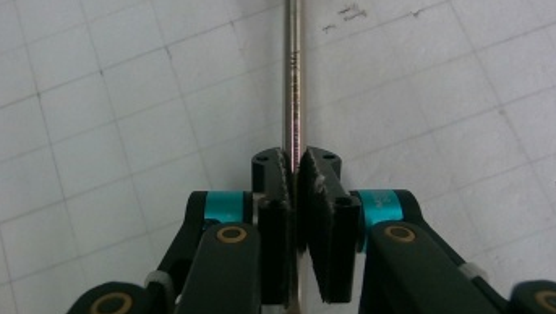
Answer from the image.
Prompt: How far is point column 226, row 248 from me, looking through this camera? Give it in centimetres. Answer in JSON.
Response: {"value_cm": 6.1}

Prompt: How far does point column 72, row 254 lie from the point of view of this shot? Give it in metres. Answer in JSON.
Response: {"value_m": 0.109}

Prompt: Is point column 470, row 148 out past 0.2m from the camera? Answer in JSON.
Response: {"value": false}

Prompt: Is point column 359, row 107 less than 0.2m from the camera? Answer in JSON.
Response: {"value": true}

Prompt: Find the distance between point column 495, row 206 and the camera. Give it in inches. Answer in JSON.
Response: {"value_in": 4.3}

